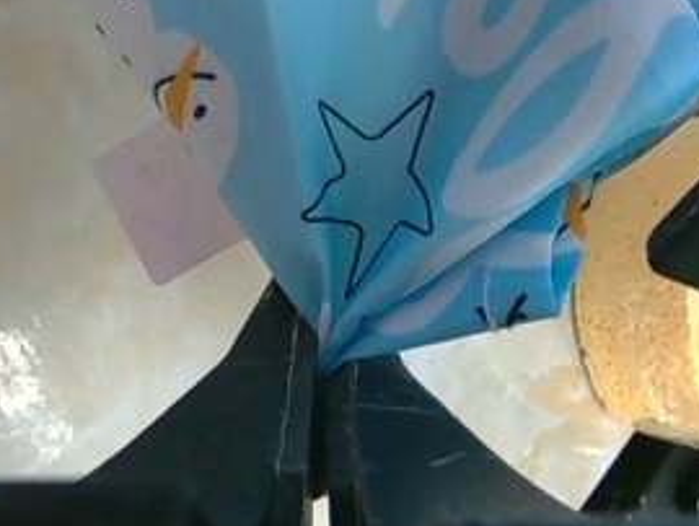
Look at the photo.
sensor-to-surface at column 216, row 291 distance:
0.22 m
sensor-to-surface at column 102, row 42 distance:
0.19 m
sensor-to-surface at column 563, row 421 distance:
0.32 m
sensor-to-surface at column 500, row 37 distance:
0.10 m
sensor-to-surface at column 428, row 421 distance:
0.09 m
sensor-to-surface at column 449, row 395 distance:
0.28 m
the surface at column 299, row 431 z-depth:
0.09 m
